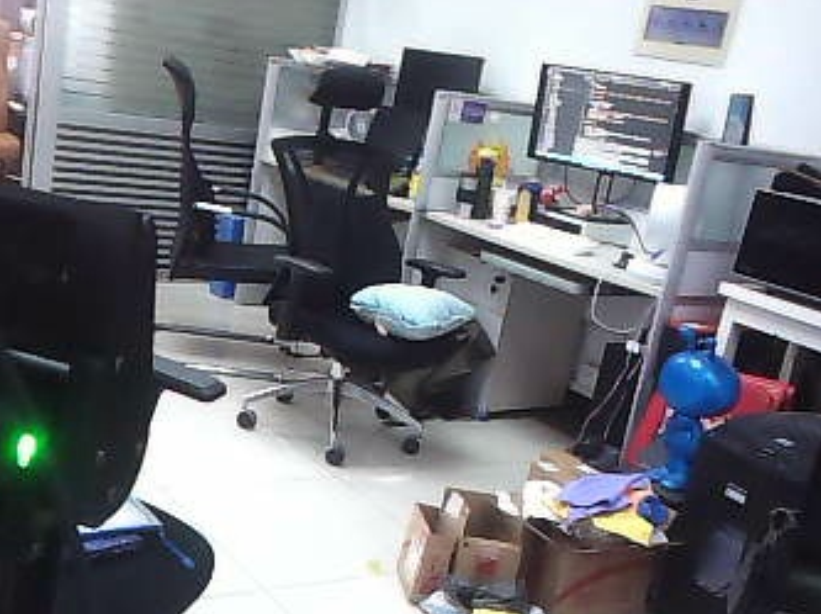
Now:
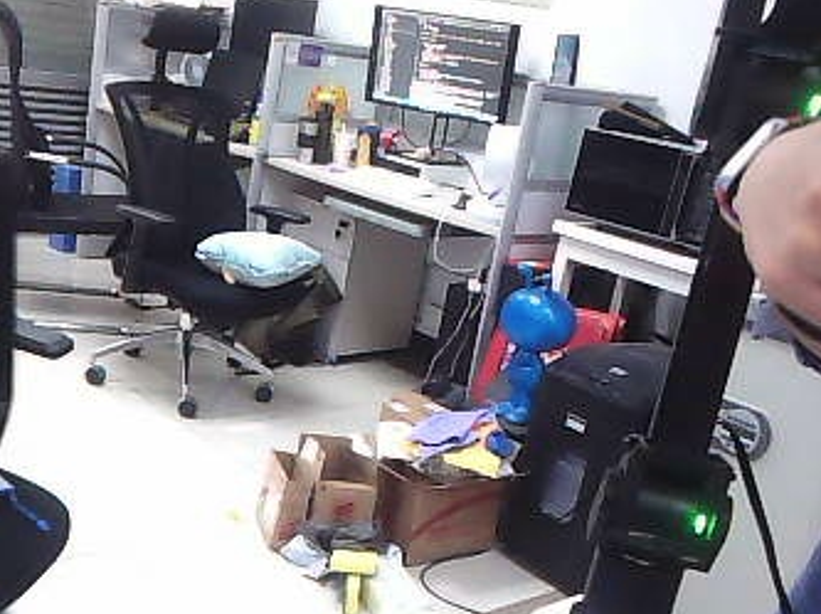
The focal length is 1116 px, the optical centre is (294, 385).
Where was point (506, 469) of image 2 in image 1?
[659, 537]
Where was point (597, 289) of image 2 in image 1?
[765, 355]
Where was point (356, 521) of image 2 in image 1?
[498, 580]
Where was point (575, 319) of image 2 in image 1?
[740, 385]
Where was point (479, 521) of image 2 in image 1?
[628, 589]
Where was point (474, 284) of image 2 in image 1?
[633, 345]
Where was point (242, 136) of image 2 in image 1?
[402, 191]
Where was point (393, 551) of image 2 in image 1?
[535, 613]
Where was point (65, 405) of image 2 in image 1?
[216, 446]
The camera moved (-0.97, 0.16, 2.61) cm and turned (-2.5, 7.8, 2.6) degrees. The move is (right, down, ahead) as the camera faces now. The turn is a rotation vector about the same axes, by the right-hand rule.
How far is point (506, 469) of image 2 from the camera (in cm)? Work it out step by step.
Same point in image 1: (659, 537)
Lens distortion: small
Without the rotation = (659, 537) rotated by (2.5, -7.8, -2.6) degrees = (501, 471)
Shift in x = 501 − 506 = -5 px, too small to triangulate
Estimated depth ≈ 272.0 cm
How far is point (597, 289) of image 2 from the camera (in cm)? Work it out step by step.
Same point in image 1: (765, 355)
Lens distortion: small
Without the rotation = (765, 355) rotated by (2.5, -7.8, -2.6) degrees = (593, 292)
Shift in x = 593 − 597 = -4 px, too small to triangulate
Estimated depth ≈ 319.0 cm
